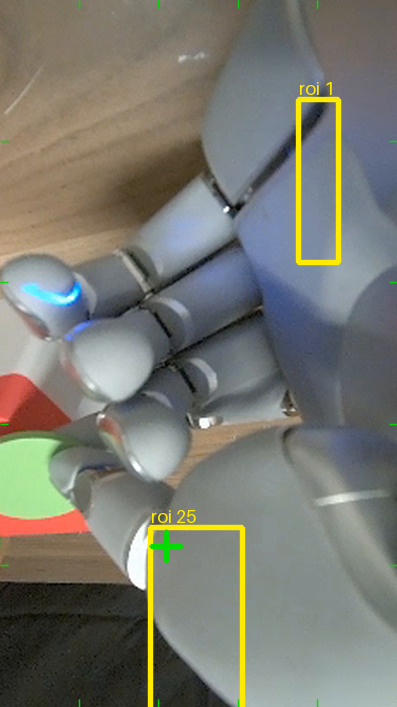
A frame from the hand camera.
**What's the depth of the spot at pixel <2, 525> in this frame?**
about 8.5 in

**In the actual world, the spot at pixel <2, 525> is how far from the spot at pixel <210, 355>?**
about 7.6 in

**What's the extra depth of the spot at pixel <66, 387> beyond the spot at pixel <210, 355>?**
about 2.8 in

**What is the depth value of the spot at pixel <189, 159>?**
about 5.9 in

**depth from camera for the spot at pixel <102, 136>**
about 5.7 in

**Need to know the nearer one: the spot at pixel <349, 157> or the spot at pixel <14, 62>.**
the spot at pixel <349, 157>

